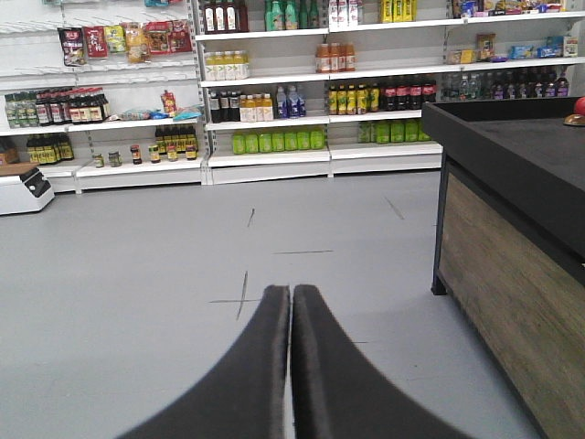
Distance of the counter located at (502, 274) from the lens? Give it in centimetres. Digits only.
120
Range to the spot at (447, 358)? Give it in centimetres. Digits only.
145
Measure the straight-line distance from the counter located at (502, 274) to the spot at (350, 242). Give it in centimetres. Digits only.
109
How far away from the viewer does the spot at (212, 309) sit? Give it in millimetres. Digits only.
1773
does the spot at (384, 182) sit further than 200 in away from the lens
Nope.
